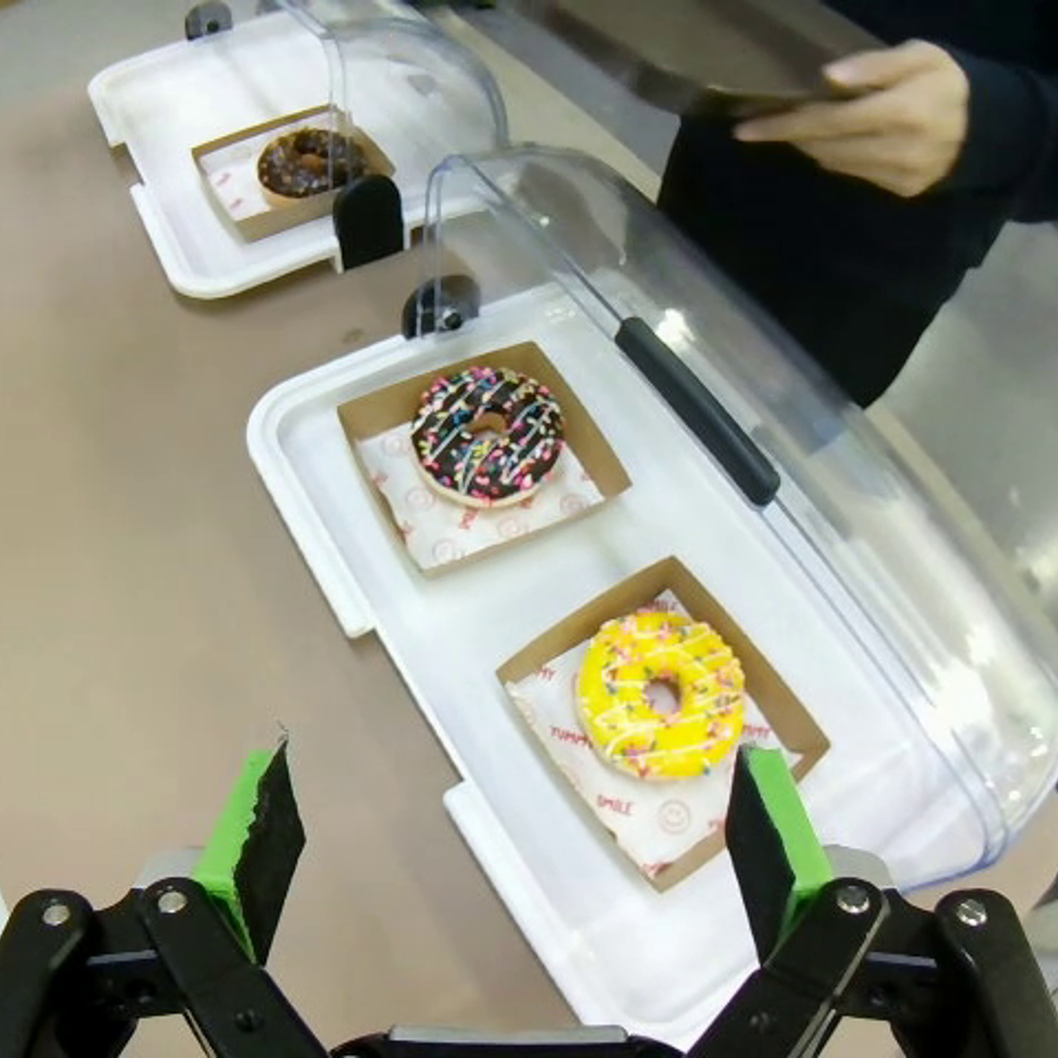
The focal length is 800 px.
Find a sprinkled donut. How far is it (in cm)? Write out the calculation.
Position in the image: (488, 428)
Edges: (413, 436), (563, 436)
Apparent size = 563 - 413 = 150 px
Real size ≈ 9.0 cm
Distance from the camera = focal length · real size / apparent size = 800 · 9.0 / 150 = 48.0 cm
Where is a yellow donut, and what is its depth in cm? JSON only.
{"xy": [644, 649], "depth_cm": 41.9}
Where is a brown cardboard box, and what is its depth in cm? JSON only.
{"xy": [787, 715], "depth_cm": 41.7}
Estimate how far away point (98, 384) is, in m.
0.525
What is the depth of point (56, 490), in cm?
48.3
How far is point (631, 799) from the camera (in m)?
0.409
